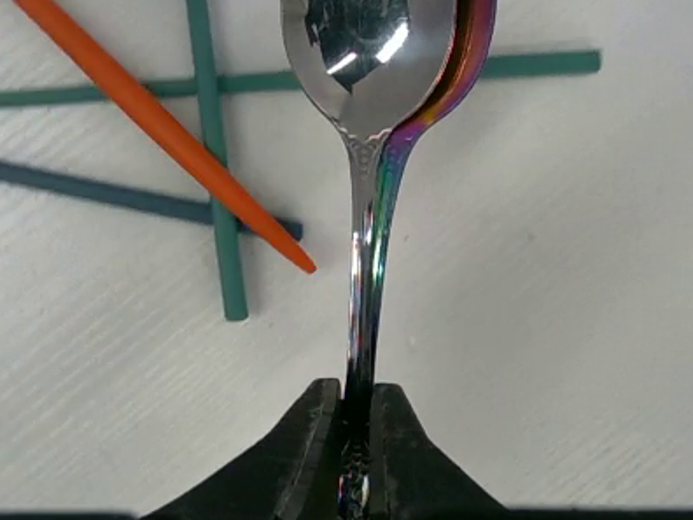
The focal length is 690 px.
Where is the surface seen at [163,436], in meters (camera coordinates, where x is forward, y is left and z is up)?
(0.216, 0.058, -0.056)

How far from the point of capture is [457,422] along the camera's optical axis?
0.232 meters

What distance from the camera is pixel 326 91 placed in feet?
0.458

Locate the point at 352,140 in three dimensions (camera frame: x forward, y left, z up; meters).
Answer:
(0.141, -0.001, 0.024)

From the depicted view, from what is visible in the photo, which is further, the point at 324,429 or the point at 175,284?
the point at 175,284

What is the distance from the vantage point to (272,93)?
21.1cm

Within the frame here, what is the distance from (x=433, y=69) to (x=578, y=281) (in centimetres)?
12.8

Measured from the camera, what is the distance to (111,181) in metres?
0.206

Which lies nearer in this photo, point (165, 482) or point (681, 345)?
point (165, 482)

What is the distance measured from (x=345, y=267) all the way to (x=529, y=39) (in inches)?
3.68

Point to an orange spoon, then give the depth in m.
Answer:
(58, 16), 0.196 m

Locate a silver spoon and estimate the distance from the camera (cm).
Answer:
(364, 11), 13.2 cm

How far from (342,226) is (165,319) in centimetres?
6.2

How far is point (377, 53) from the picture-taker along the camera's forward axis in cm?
13.4

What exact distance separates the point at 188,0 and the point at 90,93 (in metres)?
0.038

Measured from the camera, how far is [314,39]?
0.137 meters

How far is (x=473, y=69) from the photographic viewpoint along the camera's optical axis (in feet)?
0.443

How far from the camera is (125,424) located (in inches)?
8.42

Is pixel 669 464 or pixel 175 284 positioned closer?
pixel 175 284
